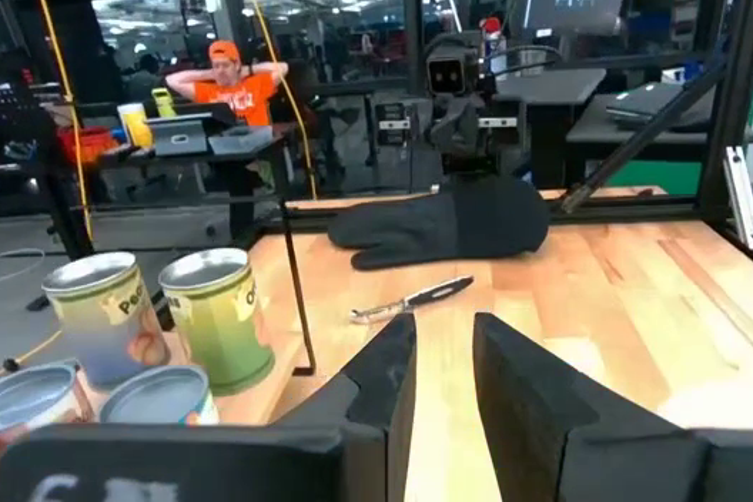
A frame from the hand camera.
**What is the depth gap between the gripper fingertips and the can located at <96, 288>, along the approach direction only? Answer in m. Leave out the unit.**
0.219

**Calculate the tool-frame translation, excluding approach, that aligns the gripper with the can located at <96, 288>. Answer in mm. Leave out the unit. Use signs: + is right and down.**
[-241, 91]

